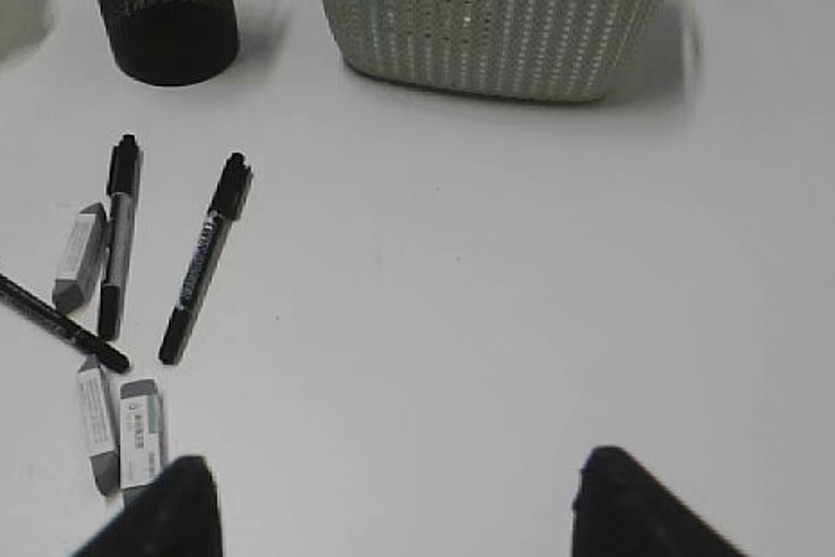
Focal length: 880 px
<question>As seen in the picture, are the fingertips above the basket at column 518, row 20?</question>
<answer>No</answer>
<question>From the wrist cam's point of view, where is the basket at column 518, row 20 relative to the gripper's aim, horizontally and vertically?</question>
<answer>Right: 6.6cm, up: 3.4cm</answer>
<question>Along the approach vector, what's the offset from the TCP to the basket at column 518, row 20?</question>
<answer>37.9cm</answer>
